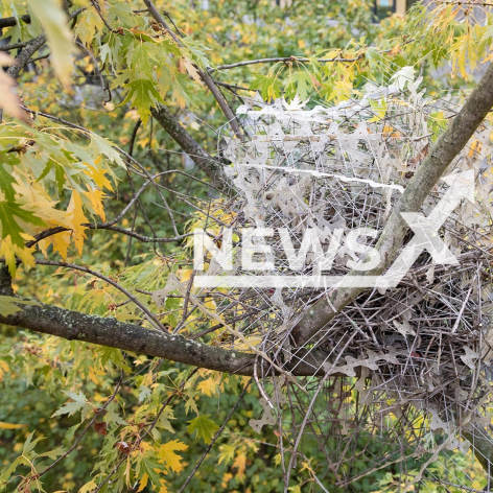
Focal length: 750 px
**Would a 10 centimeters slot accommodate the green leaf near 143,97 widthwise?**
Yes.

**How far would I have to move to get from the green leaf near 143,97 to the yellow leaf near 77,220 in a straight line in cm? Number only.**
32.1

